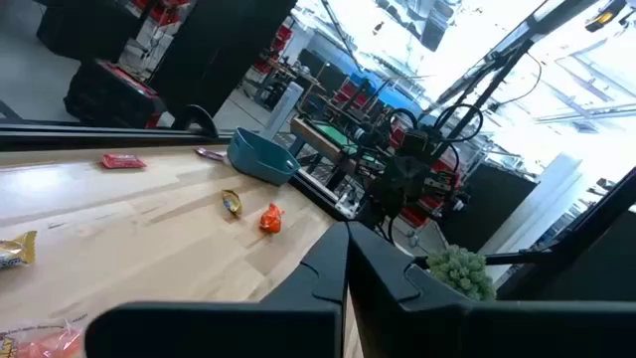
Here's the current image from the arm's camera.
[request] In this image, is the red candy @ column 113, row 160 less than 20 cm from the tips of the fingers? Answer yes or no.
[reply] no
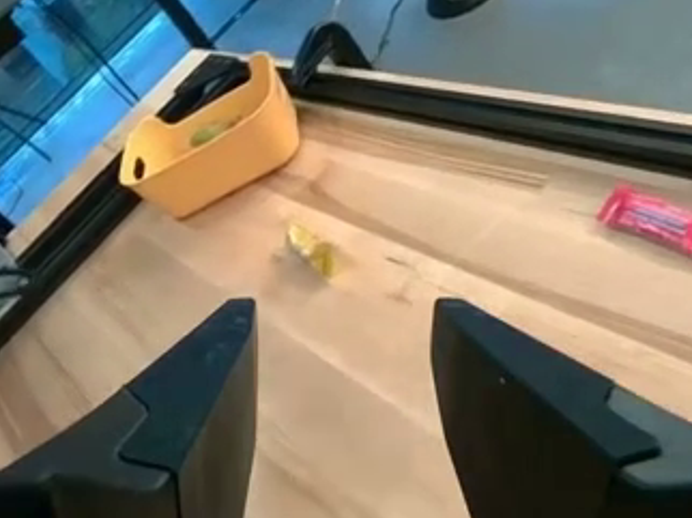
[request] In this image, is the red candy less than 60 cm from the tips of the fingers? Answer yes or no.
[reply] yes
